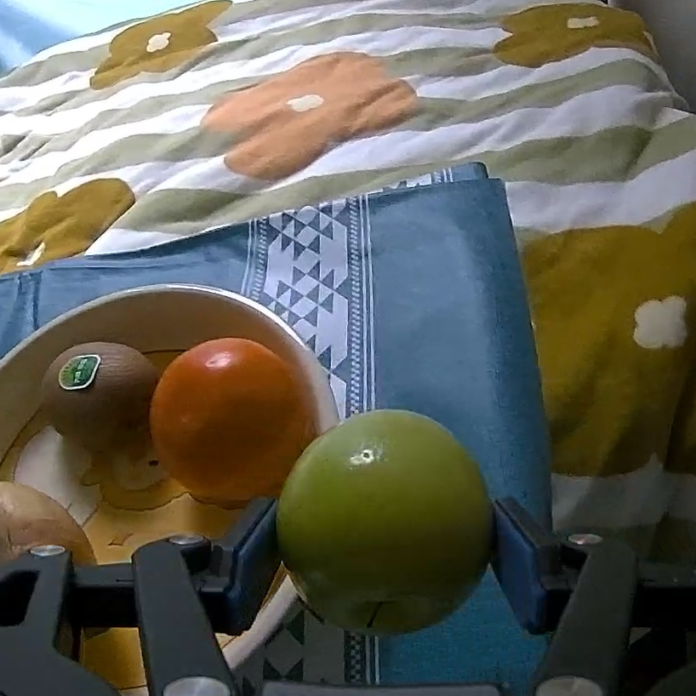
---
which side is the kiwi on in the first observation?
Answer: left
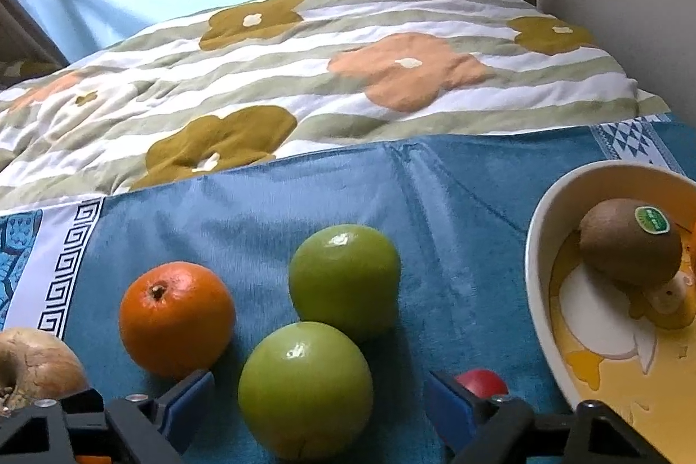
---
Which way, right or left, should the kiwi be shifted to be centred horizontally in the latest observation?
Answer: left
